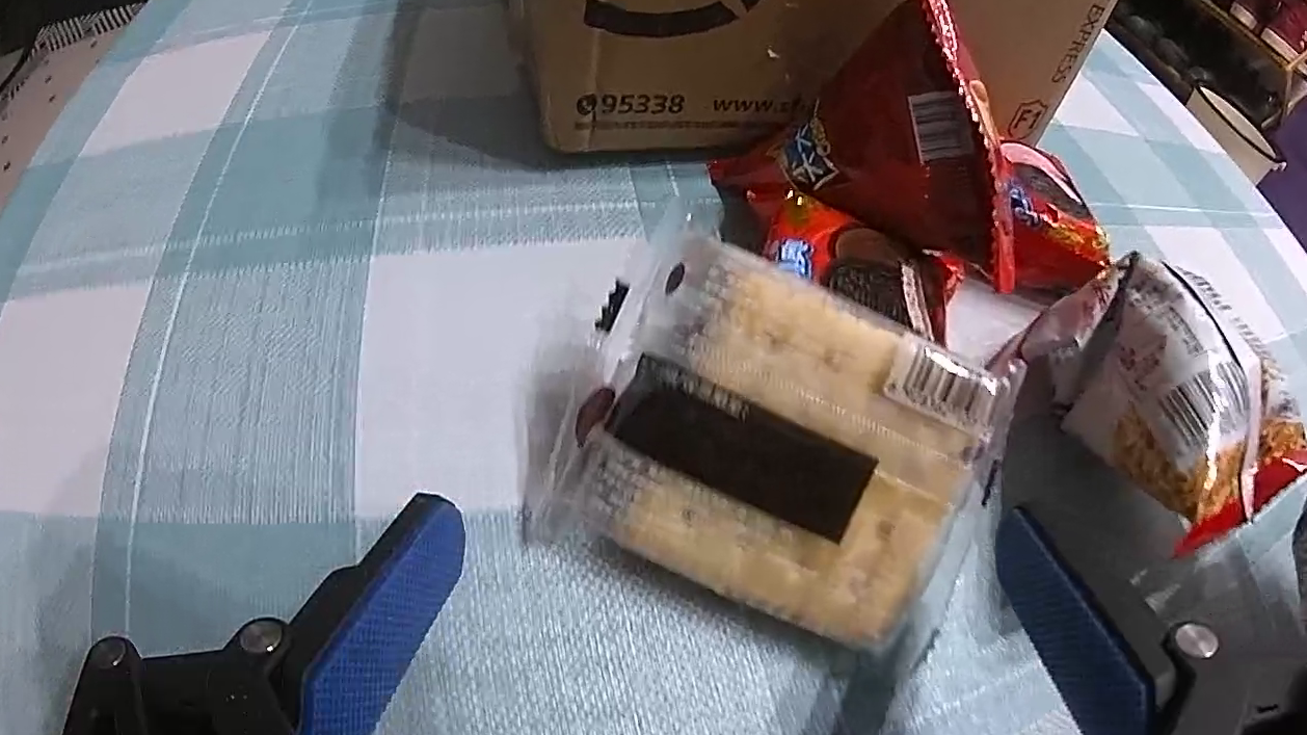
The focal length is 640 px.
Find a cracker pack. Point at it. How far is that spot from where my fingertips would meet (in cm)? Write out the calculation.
Where the fingertips would meet: at (723, 489), depth: about 13.1 cm
Cracker pack: at (778, 455), depth: about 11.8 cm
Ahead = object depth - fingertip depth = 11.8 - 13.1 = -1.3 cm
Right of the fingertips: about 1.0 cm
Down from the fingertips: about -1.0 cm
Distance = sqrt(ahead^2 + right^2 + down^2) = sqrt((-1.3)^2 + 1.0^2 + (-1.0)^2) = 1.9 cm
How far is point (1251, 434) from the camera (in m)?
0.109
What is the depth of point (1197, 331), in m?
0.120
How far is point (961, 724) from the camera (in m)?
0.115
